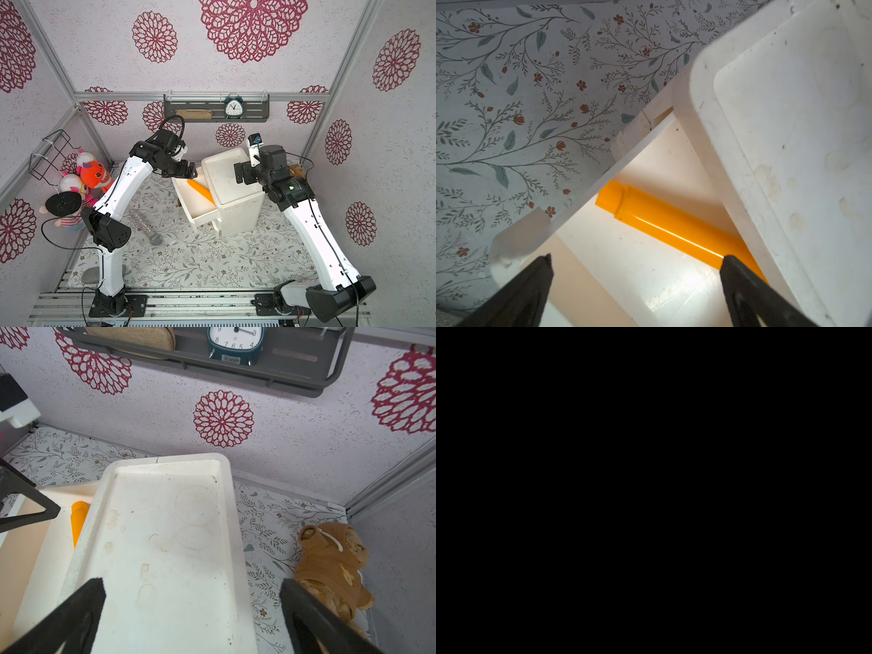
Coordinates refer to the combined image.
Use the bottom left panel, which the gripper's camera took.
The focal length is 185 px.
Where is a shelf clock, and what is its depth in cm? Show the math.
Location: (234, 340)
Edges: (208, 345), (262, 345)
Span in pixels = 262 - 208 = 54 px
True span ≈ 8.0 cm
Distance = focal length · true span / span in pixels = 185 · 8.0 / 54 = 27.4 cm
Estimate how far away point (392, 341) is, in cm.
30.8
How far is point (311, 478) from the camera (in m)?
0.570
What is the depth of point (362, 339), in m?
0.318
